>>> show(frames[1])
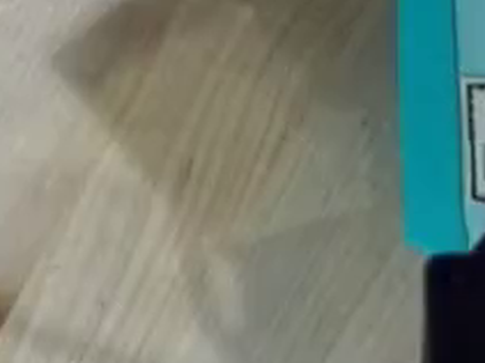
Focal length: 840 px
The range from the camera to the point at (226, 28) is 237 millimeters.
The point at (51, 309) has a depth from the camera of 257 millimeters.
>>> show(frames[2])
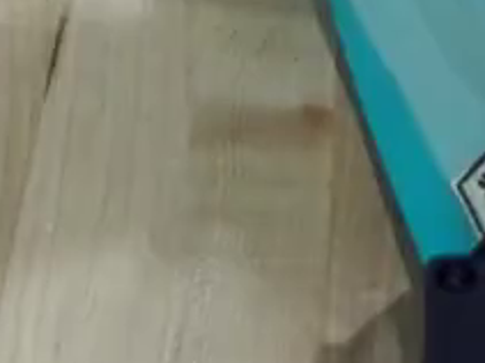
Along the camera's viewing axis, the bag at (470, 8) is 209 millimeters out.
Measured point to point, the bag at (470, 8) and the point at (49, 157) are 136 millimeters apart.
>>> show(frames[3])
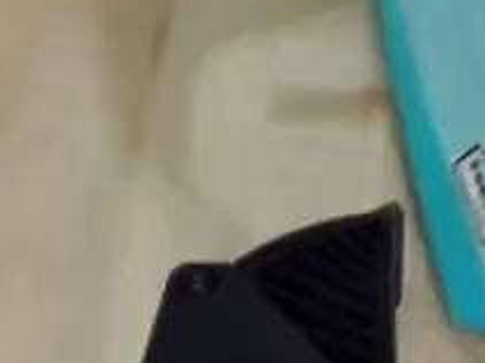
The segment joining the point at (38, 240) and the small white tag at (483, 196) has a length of 158 millimeters.
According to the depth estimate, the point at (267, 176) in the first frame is 250 millimeters from the camera.
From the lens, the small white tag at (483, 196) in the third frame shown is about 268 millimeters away.
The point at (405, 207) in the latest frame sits 312 millimeters from the camera.
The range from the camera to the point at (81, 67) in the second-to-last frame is 285 millimeters.
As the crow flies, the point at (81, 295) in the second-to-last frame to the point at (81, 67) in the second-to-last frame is 76 millimeters.
